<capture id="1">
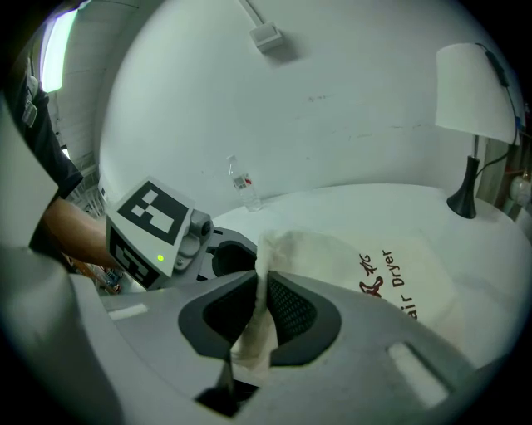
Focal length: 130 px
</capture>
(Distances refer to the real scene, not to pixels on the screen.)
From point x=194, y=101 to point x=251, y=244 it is 62 cm.
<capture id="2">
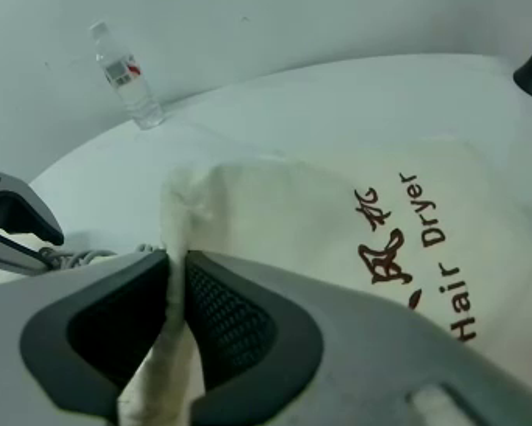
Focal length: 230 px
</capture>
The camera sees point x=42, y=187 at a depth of 35 cm.
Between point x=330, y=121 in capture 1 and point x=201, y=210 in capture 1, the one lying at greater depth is point x=201, y=210 in capture 1.
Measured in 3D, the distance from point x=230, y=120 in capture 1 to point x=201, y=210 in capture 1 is 56 cm.
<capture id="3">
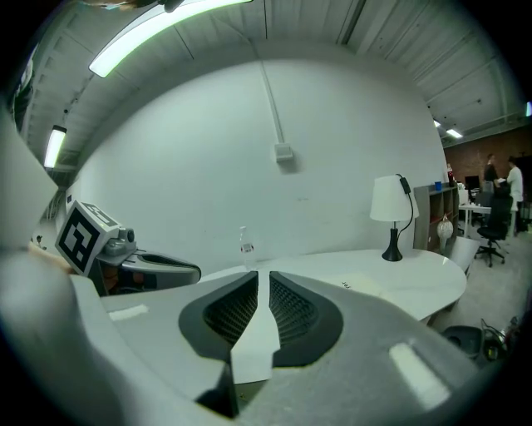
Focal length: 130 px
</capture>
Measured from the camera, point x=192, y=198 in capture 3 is 69 cm away.
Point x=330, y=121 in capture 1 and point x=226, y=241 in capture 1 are 45 cm apart.
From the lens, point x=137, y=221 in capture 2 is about 27 cm away.
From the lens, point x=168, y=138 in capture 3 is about 68 cm away.
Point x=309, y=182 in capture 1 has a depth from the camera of 46 cm.
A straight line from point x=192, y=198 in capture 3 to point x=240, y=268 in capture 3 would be 49 cm long.
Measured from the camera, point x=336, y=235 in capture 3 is 65 cm away.
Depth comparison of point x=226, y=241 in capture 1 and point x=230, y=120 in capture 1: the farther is point x=230, y=120 in capture 1.
